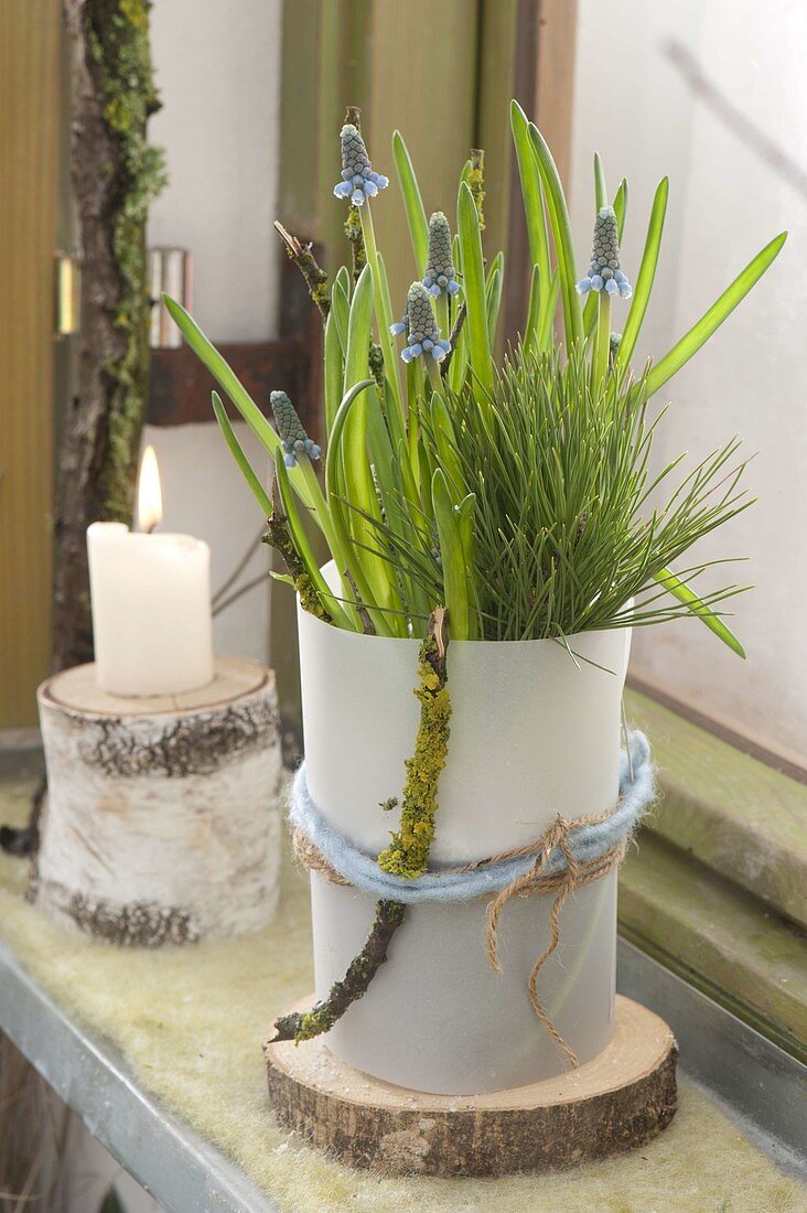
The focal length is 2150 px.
real distance the wooden disc slice seen at <491, 1118> to the white planter seen at <481, 812> = 123 mm.
est. distance the spot at pixel <465, 909> to the lichen covered stick seen at <390, 909> = 29 mm.
distance camera to the wooden disc slice = 842 mm.
farther from viewpoint the spot at pixel <653, 679> vs the lichen covered stick seen at <390, 909> = The spot at pixel <653, 679>.
